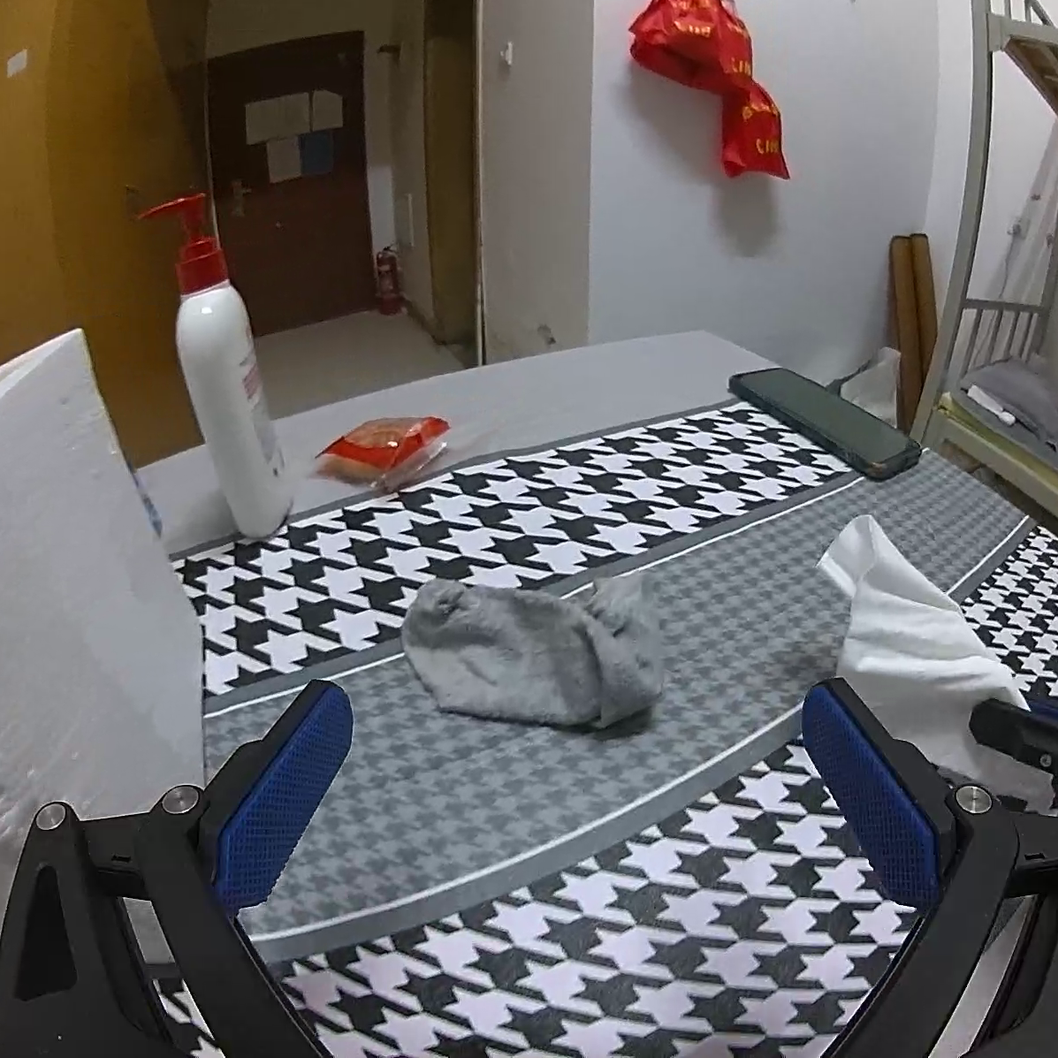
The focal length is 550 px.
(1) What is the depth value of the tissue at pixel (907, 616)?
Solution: 168 mm, roughly.
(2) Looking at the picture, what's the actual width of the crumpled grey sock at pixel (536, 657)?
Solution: That'd be about 54 mm.
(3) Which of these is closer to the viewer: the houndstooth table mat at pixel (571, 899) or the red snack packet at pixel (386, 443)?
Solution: The houndstooth table mat, by the look of it.
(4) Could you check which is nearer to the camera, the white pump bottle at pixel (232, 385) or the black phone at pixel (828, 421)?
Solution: The white pump bottle sits closer.
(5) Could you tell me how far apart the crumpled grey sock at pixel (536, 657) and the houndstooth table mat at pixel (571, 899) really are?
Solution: About 96 mm apart.
